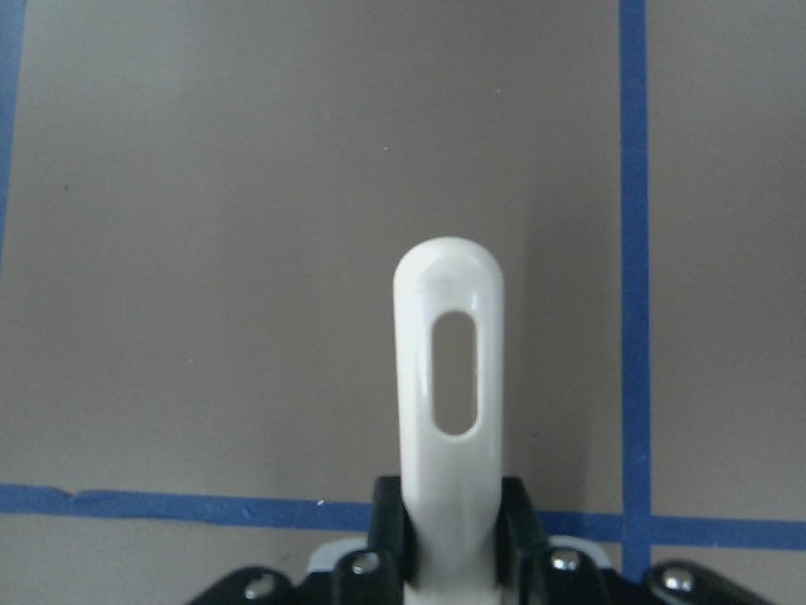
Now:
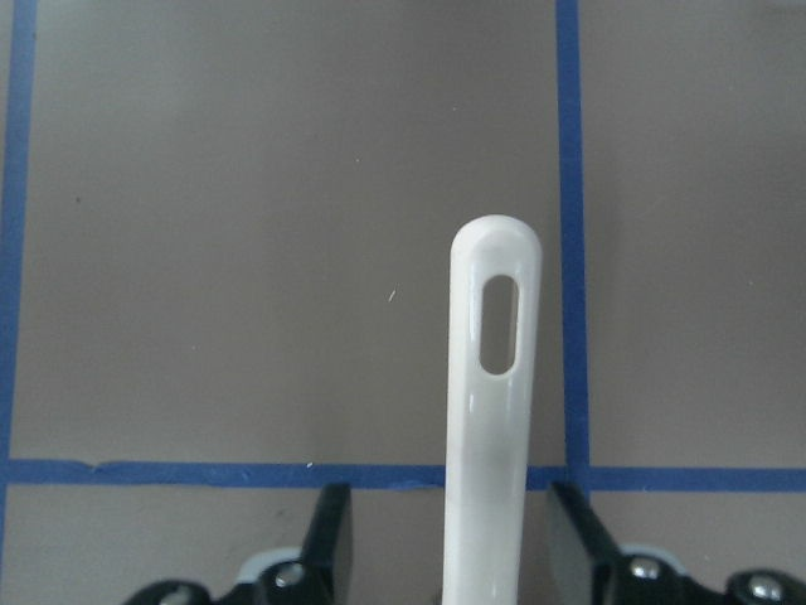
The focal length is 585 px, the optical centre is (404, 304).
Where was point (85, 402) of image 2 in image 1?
[65, 420]
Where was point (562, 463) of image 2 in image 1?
[617, 510]
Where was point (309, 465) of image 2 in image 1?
[320, 503]
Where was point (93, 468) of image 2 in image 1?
[73, 497]
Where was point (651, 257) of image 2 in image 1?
[729, 269]
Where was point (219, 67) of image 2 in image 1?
[230, 40]
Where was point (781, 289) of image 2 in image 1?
out of view
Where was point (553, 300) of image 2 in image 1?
[611, 317]
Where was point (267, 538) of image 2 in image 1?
hidden
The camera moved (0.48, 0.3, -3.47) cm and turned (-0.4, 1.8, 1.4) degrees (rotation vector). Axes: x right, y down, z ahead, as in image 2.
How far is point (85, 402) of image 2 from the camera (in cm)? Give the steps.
Same point in image 1: (65, 420)
Lens distortion: small
Without the rotation = (65, 420) rotated by (0.4, -1.8, -1.4) degrees = (43, 427)
Parallax in x = 43 - 85 = -42 px
Pixels from centre = 43 - 404 = -361 px
Depth = (focal length × move right - pixels from centre × move ahead) / parallax = (585 × 0.48 - (-361) × (-3.47)) / (-42) = (280.8 - 1252.67) / (-42) = -971.87 / (-42) = 23.1 cm
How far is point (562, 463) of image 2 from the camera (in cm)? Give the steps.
Same point in image 1: (617, 510)
Lens distortion: small
Without the rotation = (617, 510) rotated by (0.4, -1.8, -1.4) degrees = (601, 498)
Parallax in x = 601 - 562 = 39 px
Pixels from centre = 601 - 404 = 197 px
Depth = (focal length × move right - pixels from centre × move ahead) / parallax = (585 × 0.48 - 197 × (-3.47)) / 39 = (280.8 - (-683.59)) / 39 = 964.39 / 39 = 24.7 cm
